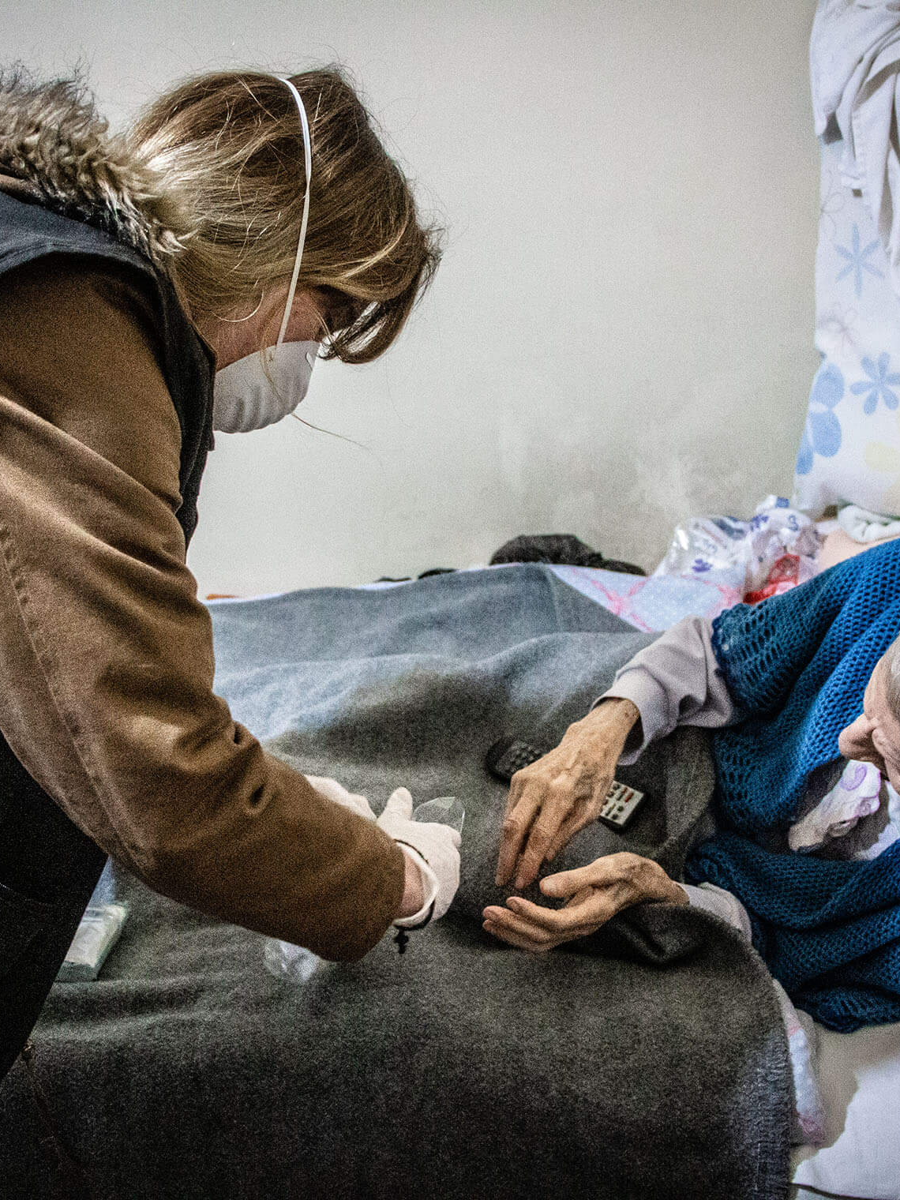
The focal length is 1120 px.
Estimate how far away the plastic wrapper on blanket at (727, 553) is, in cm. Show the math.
Edges: (654, 574), (816, 528)
True size ≈ 32.6 cm
Size in pixels = √((816 − 654)² + (574 − 528)²) = 168 px
Distance from the camera = focal length × true size / size in pixels = 1120 × 32.6 / 168 = 217.3 cm
